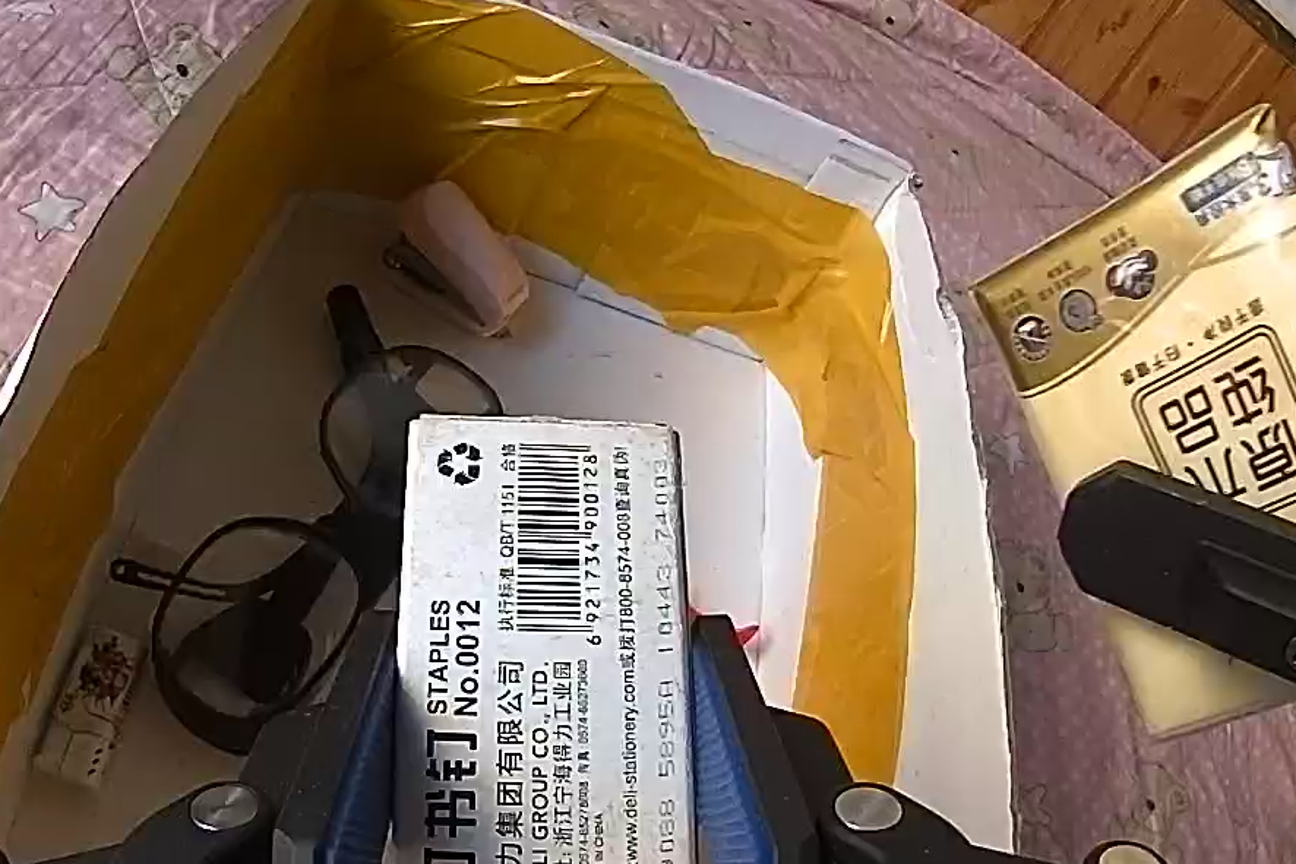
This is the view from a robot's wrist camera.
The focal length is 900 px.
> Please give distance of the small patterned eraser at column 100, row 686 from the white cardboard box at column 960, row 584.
roughly 22.1 cm
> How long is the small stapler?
roughly 5.7 cm
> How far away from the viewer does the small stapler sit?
roughly 31.7 cm
